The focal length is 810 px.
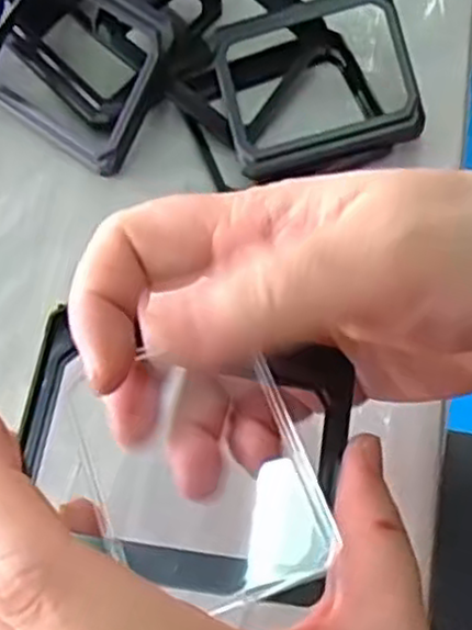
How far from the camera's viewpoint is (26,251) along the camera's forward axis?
349 millimetres

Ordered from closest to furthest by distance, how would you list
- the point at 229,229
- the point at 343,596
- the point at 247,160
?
the point at 343,596, the point at 229,229, the point at 247,160

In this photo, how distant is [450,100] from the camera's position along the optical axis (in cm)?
39.3

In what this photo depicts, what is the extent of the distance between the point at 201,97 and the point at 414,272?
22.3 centimetres

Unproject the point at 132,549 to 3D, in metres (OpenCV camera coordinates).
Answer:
(-0.024, 0.055, 0.187)

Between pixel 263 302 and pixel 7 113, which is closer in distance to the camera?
pixel 263 302

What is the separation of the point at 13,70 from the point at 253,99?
0.350ft

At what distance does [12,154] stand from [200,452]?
210mm

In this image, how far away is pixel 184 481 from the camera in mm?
208

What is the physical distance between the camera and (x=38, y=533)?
141 mm

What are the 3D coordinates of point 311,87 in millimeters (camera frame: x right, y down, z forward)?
(35, -101, 383)

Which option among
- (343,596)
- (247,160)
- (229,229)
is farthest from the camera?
(247,160)

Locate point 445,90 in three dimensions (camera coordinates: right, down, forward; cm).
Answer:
(10.0, -10.4, 39.4)

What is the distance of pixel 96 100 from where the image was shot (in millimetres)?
366

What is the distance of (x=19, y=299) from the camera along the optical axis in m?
0.339

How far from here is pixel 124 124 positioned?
351mm

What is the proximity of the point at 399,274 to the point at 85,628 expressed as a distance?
3.69 inches

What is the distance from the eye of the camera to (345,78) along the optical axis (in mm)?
381

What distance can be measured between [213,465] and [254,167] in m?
0.173

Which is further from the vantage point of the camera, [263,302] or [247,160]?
[247,160]

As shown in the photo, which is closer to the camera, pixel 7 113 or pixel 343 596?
pixel 343 596

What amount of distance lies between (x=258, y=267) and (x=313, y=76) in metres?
0.231

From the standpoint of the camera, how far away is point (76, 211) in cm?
35.3
